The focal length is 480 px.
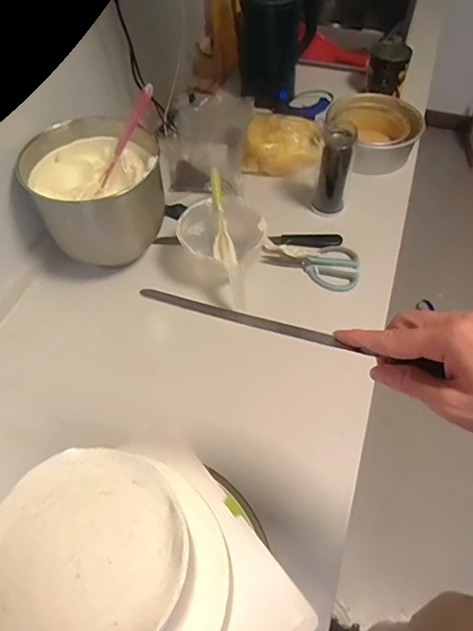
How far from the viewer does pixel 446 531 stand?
1.43 metres

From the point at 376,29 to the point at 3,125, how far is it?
0.99 meters

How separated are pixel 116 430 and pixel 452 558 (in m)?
1.22

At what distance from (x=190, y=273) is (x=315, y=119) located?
55.0 cm

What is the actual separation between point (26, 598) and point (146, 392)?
1.326 ft

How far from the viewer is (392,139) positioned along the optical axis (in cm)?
109.0

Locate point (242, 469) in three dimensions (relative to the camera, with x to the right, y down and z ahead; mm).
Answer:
(8, 226, 703)

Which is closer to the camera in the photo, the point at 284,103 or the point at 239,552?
the point at 239,552

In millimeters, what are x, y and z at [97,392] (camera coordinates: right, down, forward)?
(-212, 118, 731)

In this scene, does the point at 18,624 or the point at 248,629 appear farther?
the point at 248,629

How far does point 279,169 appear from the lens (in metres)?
1.05

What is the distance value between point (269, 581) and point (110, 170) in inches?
26.62

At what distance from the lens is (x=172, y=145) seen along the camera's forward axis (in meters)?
1.03

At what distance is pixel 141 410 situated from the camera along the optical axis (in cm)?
72.1

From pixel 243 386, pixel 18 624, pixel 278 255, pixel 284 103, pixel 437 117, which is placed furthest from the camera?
pixel 437 117

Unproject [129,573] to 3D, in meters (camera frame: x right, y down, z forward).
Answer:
(-0.075, 0.180, 0.336)

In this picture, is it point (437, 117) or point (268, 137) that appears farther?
point (437, 117)

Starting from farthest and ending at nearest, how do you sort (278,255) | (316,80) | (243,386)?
(316,80), (278,255), (243,386)

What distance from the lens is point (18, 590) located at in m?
0.33

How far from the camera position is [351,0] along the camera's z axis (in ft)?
4.30

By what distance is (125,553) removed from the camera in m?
0.34

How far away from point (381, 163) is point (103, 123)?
0.61 meters

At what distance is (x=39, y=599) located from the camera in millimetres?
325
